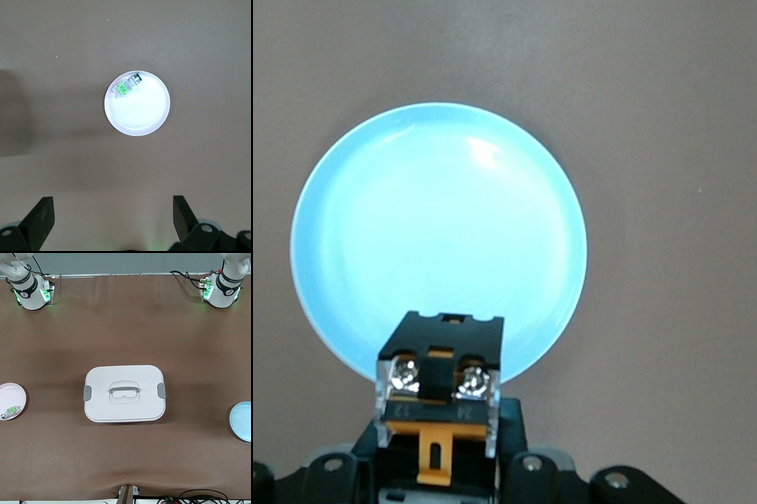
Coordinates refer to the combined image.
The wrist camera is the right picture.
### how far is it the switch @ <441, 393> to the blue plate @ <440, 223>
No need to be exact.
Somewhere around 205 millimetres.

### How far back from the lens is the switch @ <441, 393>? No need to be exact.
121 millimetres, roughly.

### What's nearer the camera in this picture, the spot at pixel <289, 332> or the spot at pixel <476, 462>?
The closer one is the spot at pixel <476, 462>.

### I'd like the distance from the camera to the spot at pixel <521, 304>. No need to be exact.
325 millimetres.

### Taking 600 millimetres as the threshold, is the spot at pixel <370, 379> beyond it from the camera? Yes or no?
No

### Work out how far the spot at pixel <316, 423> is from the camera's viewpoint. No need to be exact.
I'd say 332 millimetres.

